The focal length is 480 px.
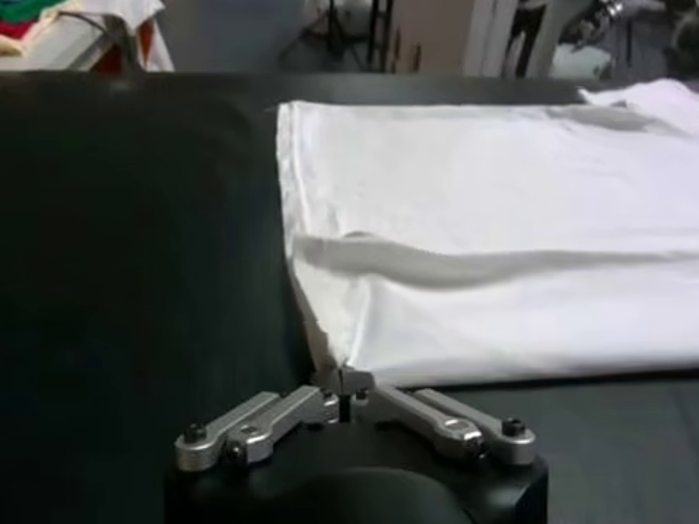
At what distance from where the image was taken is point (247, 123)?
1.475 feet

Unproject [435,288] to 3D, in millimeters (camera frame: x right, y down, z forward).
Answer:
(51, 16, 288)

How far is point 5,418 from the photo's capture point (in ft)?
0.682

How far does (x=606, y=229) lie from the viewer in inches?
13.41

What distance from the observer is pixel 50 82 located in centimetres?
49.6

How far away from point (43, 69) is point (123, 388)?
1.607ft

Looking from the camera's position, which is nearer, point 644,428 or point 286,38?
point 644,428

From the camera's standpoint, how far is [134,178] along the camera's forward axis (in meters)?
0.365

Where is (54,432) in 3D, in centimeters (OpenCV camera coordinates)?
(-13.2, 7.6, 20.5)

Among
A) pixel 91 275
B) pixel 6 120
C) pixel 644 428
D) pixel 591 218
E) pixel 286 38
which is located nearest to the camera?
pixel 644 428

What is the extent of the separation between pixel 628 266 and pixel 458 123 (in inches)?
8.66

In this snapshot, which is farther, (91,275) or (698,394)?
(91,275)

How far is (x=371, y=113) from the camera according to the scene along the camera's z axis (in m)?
0.471

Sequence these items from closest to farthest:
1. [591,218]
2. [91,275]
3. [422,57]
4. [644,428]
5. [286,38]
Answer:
[644,428], [91,275], [591,218], [422,57], [286,38]

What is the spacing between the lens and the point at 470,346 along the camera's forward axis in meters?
0.267

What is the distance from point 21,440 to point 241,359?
103 millimetres

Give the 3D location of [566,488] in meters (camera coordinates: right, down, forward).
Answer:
(0.092, 0.096, 0.206)

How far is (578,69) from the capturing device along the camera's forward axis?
272.3 cm

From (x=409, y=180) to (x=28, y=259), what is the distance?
272 millimetres

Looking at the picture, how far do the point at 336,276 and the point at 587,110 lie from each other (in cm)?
36.5

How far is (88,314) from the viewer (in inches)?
10.19

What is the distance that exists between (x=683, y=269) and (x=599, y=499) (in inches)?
6.95
